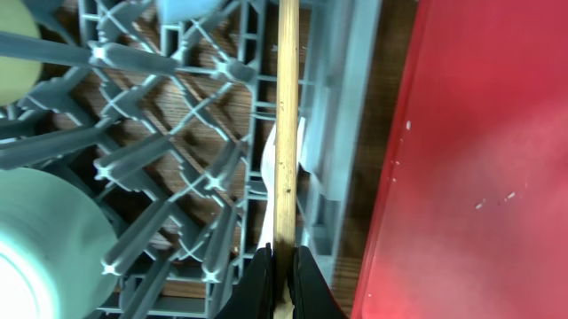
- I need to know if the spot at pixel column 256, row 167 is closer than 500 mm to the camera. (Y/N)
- Y
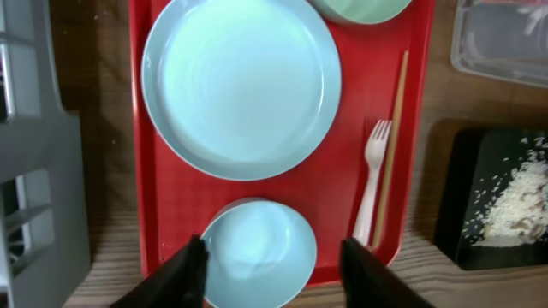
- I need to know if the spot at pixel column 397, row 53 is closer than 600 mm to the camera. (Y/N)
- Y
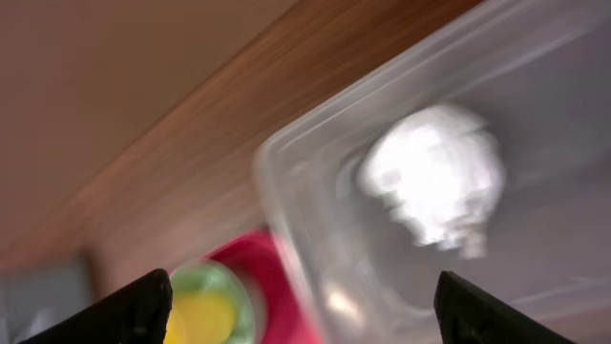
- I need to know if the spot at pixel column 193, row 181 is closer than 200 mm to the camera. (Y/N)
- N
